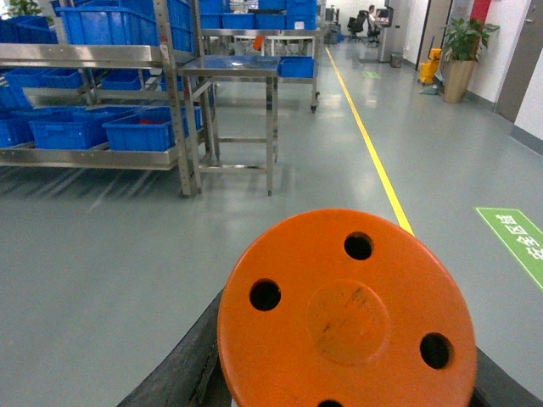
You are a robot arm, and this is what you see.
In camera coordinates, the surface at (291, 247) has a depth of 0.069 metres.
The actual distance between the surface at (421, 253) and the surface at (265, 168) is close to 2.106 metres.
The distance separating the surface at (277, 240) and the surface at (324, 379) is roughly 0.029 metres.
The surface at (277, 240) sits 0.070 metres from the camera.
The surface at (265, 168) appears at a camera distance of 2.153 metres.
